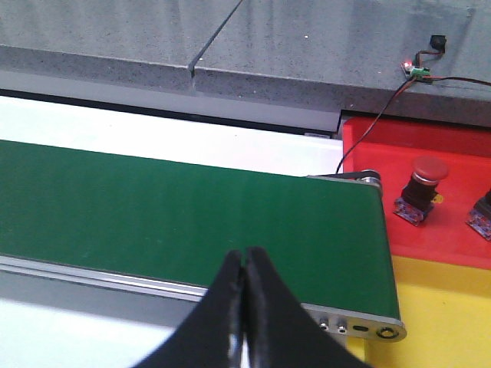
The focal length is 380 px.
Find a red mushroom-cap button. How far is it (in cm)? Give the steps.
Location: (430, 168)
Edge pixels: (414, 168), (448, 168)
Apparent size = 448 - 414 = 34 px
Physical size: about 3.5 cm
Distance = focal length * physical size / apparent size = 380 * 3.5 / 34 = 39.1 cm
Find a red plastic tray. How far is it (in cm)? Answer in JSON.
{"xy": [443, 239], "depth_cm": 43.0}
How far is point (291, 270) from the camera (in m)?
0.313
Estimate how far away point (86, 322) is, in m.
0.349
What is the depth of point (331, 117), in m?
0.566
